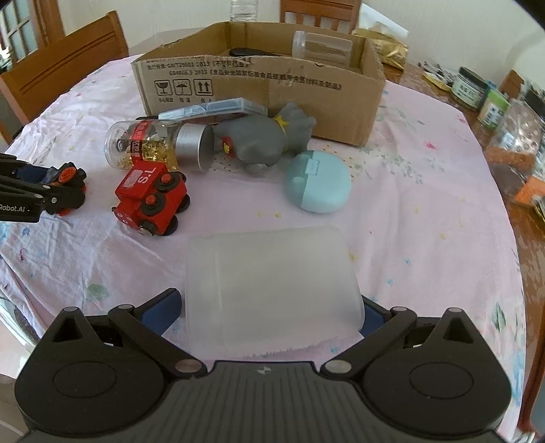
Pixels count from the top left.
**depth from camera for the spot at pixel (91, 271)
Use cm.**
15.4 centimeters

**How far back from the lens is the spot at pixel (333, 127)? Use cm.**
21.3 centimeters

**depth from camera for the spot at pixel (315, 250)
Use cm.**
11.9 centimeters

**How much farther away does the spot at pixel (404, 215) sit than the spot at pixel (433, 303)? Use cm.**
4.0 centimeters

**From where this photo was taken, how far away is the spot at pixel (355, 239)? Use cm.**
17.4 centimeters

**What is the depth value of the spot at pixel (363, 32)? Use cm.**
38.9 centimeters

